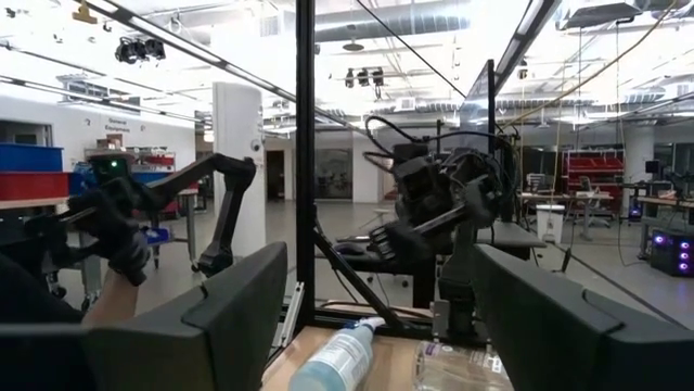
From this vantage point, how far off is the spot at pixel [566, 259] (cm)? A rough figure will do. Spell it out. four hundred forty-five centimetres
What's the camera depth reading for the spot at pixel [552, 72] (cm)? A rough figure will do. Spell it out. five hundred four centimetres
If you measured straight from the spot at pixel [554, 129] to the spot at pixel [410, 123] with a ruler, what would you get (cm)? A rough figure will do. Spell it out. two hundred thirteen centimetres
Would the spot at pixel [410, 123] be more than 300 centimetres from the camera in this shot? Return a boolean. true
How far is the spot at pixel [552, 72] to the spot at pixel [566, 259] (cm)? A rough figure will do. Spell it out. two hundred sixty-four centimetres
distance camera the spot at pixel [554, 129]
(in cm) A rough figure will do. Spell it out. five hundred twenty-six centimetres
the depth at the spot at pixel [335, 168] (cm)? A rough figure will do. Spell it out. five hundred forty-seven centimetres
